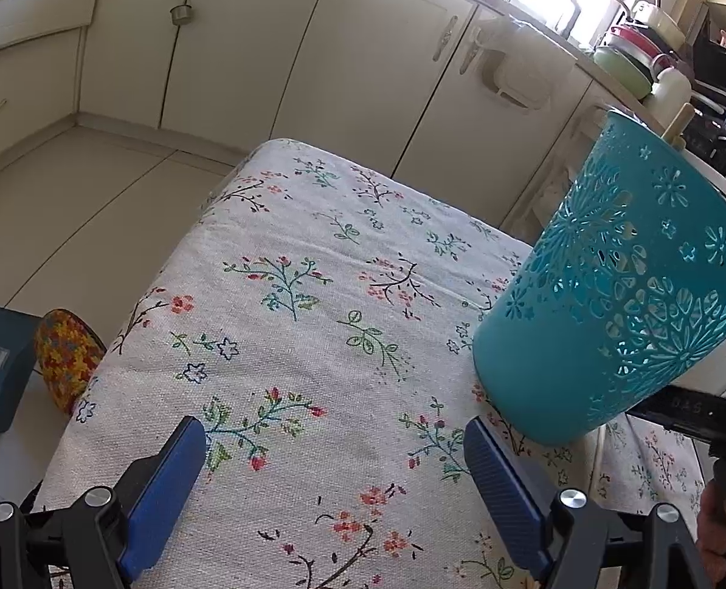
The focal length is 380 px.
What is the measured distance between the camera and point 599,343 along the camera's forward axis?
142mm

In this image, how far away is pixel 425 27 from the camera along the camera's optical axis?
0.756 meters

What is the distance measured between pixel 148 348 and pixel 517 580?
0.189m

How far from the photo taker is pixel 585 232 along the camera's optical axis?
14.5 cm

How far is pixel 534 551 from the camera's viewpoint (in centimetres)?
6.2

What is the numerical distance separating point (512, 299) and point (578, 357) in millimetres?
53

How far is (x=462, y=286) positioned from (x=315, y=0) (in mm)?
893

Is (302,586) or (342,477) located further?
(342,477)

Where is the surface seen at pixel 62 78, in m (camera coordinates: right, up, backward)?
(-0.915, 0.715, -0.736)

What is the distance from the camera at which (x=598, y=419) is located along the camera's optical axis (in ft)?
0.536

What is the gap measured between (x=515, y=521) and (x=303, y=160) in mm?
287

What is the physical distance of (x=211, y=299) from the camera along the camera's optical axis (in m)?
0.161

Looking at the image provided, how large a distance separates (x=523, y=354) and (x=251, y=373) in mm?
131

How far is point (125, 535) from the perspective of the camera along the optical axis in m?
0.056

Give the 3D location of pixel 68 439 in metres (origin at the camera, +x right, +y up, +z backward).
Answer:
(-0.100, -0.048, -0.091)

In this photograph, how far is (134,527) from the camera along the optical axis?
0.190ft

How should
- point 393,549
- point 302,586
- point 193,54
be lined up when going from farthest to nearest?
point 193,54
point 393,549
point 302,586

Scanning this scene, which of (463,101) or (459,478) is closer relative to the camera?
(459,478)

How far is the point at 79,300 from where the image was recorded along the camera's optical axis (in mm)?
567

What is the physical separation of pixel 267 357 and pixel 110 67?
4.079 feet

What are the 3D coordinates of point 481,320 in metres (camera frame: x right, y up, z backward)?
(0.080, -0.017, -0.245)

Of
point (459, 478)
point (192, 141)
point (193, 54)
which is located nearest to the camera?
point (459, 478)

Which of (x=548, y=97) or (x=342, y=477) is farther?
(x=548, y=97)
